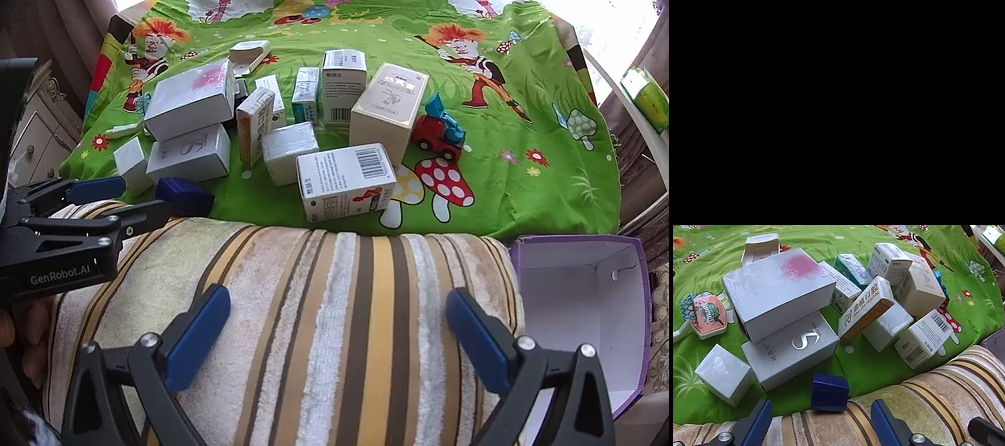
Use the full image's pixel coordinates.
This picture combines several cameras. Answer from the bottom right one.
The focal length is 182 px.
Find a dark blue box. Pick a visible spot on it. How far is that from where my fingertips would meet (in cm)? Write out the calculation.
Where the fingertips would meet: pixel (820, 400), depth ≈ 13.1 cm
Dark blue box: pixel (829, 392), depth ≈ 12.8 cm
Forward = object depth - fingertip depth = 12.8 - 13.1 = -0.3 cm
Right of the fingertips ≈ 0.6 cm
Down from the fingertips ≈ -0.7 cm
Distance = √(forward² + right² + down²) = √((-0.3)² + 0.6² + (-0.7)²) = 1.0 cm
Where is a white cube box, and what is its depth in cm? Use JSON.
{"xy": [724, 374], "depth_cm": 13.1}
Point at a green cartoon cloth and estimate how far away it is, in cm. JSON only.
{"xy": [676, 394], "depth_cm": 15.2}
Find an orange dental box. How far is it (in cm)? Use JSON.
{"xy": [868, 309], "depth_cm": 15.6}
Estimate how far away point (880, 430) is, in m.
0.092
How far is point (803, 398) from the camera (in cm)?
17.5
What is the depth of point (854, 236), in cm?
32.5
